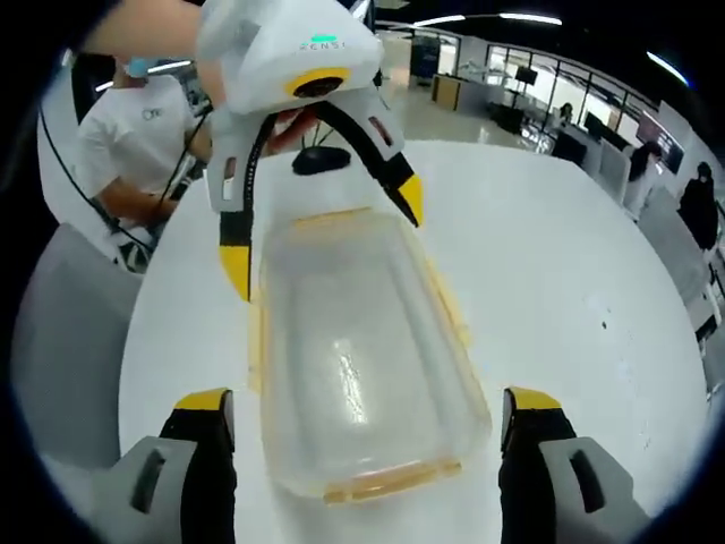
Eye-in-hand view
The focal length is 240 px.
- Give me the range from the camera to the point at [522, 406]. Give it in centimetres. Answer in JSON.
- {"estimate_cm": 7.3}
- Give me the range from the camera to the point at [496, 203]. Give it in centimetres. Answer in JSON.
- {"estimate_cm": 32.5}
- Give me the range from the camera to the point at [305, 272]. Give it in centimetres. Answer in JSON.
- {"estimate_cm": 23.9}
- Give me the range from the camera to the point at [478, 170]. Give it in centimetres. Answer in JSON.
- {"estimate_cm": 39.6}
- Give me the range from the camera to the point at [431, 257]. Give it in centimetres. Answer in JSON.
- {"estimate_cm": 25.2}
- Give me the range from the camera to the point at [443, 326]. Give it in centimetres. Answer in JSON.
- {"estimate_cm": 20.2}
